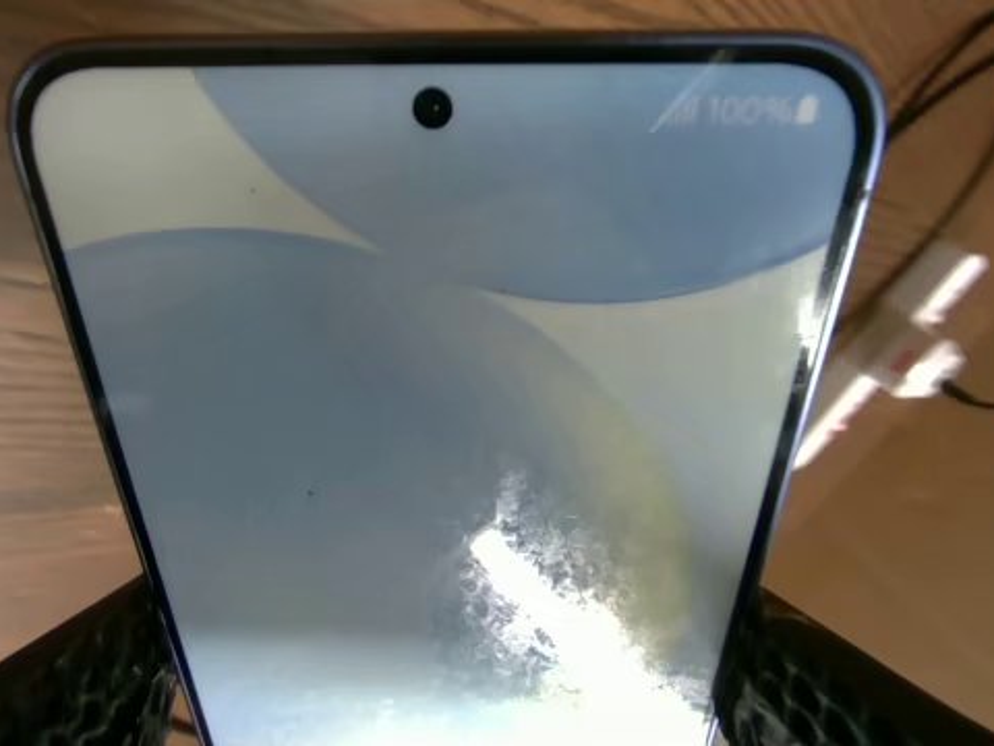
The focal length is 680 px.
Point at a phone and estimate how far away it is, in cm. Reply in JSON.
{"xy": [448, 260], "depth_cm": 6.3}
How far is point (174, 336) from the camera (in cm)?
6.7
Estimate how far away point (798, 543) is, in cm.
92.5
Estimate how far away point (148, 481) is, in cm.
7.5
